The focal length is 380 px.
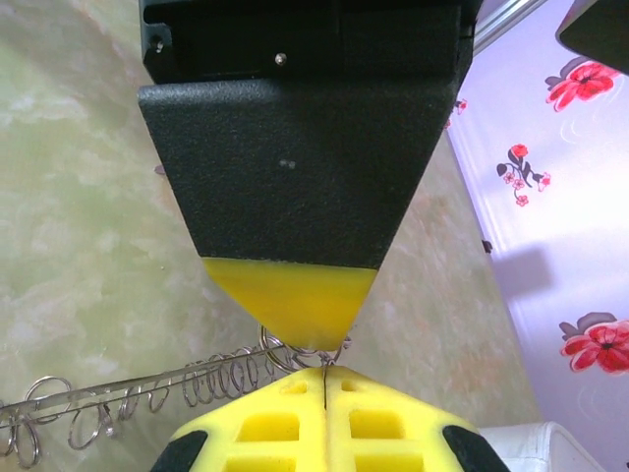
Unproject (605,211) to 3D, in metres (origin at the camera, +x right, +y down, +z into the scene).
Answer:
(0.434, -0.037, 0.569)

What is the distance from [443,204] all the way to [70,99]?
1.735ft

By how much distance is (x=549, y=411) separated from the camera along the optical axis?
1.880 ft

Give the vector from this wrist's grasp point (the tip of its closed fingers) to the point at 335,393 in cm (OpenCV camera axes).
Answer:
(0.2, -0.5, -1.7)

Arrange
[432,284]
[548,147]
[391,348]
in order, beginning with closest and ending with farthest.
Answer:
[391,348]
[432,284]
[548,147]

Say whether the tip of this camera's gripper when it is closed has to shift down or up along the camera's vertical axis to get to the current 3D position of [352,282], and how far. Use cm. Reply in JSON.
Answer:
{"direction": "up", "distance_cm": 2.8}

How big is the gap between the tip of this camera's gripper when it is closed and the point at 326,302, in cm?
2.8

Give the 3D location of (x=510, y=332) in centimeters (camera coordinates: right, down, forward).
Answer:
(30.8, 15.3, 60.5)

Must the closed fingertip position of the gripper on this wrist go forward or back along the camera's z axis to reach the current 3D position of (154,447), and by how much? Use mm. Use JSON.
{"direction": "forward", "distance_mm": 131}

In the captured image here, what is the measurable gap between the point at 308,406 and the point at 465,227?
0.63m

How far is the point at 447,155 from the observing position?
0.73 m

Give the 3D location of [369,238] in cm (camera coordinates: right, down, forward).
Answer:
(0.9, 0.0, 6.8)

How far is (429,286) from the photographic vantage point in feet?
1.64

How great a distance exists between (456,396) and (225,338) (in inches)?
11.80

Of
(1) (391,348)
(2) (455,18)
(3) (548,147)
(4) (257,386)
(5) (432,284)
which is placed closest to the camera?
(2) (455,18)

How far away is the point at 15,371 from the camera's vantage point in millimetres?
197

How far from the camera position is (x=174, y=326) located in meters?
0.26

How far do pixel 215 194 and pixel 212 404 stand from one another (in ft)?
0.75

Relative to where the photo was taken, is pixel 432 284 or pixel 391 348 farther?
pixel 432 284

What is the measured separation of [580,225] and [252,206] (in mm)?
669

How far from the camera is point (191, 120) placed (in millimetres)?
69

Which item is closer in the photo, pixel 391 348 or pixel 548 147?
pixel 391 348

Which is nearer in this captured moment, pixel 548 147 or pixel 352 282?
pixel 352 282

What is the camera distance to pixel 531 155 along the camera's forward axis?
0.67 m

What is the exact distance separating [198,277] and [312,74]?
0.807 ft

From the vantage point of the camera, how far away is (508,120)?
711 millimetres

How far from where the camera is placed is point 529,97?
27.19 inches
